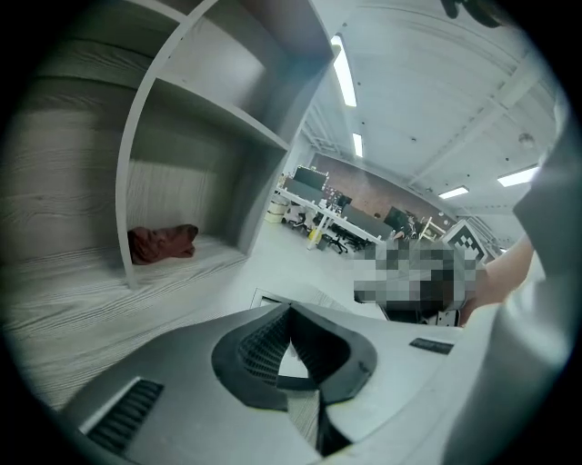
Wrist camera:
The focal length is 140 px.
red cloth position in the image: (165, 242)
